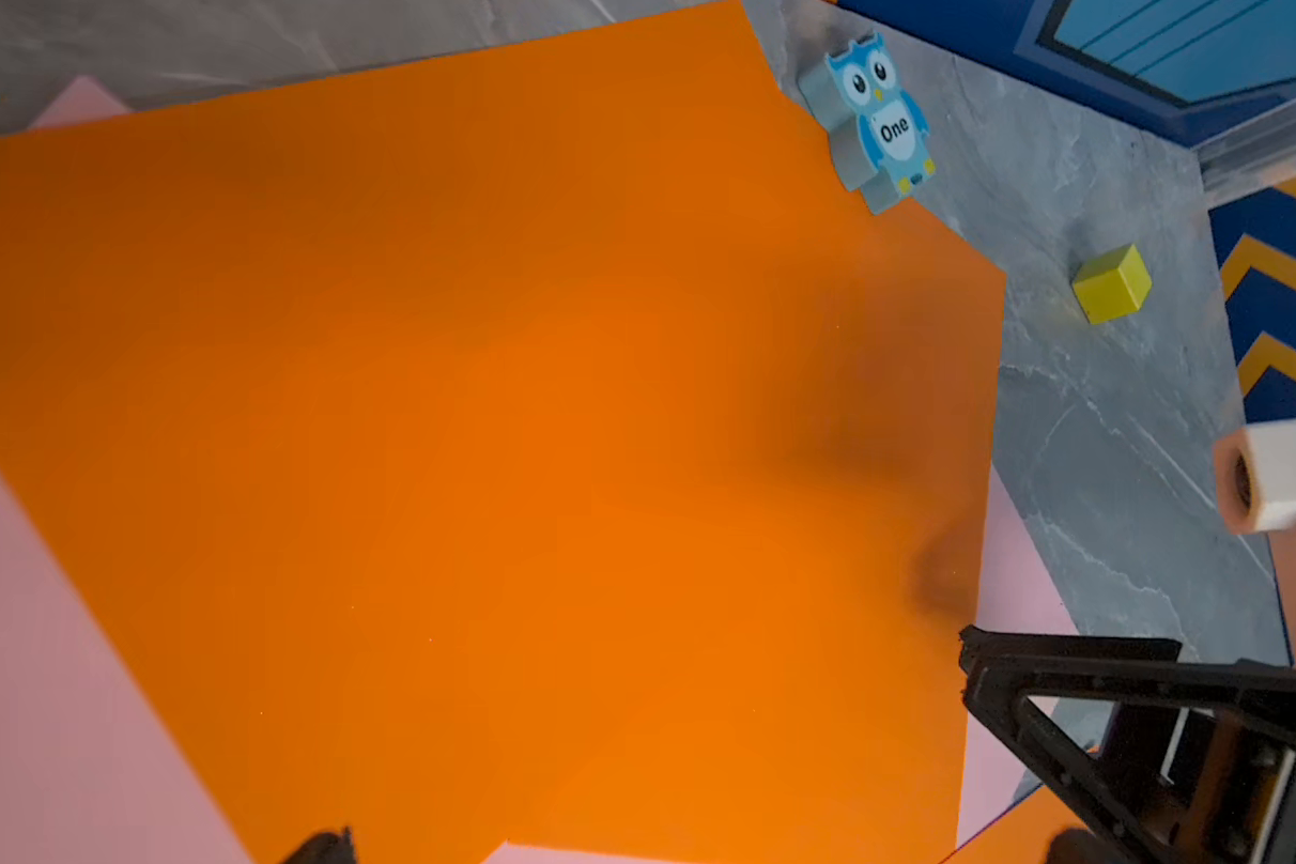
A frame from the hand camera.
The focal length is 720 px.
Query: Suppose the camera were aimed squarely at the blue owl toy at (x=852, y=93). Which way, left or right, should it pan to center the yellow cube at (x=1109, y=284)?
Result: right
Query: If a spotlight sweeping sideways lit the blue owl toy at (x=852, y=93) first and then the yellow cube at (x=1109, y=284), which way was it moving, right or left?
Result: right
